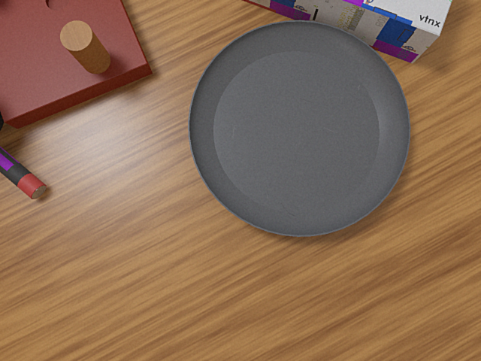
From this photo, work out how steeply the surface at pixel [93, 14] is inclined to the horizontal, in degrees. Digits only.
0
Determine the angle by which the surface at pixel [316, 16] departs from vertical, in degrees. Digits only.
0
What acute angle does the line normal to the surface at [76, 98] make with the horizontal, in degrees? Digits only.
0
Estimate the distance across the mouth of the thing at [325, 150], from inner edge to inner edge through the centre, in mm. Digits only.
161
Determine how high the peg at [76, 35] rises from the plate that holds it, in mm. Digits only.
40
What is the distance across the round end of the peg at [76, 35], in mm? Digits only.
21
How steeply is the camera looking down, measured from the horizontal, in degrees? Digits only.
82
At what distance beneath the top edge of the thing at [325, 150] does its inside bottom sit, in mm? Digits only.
15
